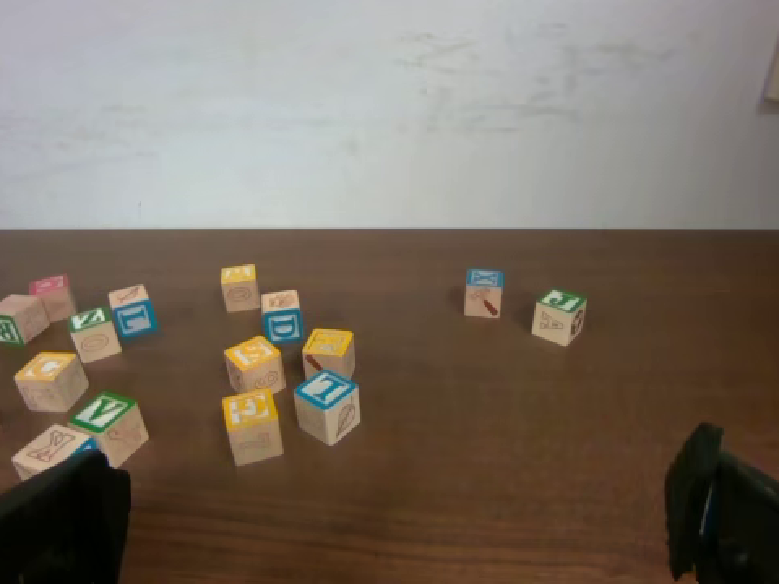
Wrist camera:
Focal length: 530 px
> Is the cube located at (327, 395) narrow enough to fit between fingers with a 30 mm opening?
Nope.
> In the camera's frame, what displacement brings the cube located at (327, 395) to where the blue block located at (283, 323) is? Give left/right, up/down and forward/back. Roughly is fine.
Left: 43 mm, up: 38 mm, forward: 97 mm.
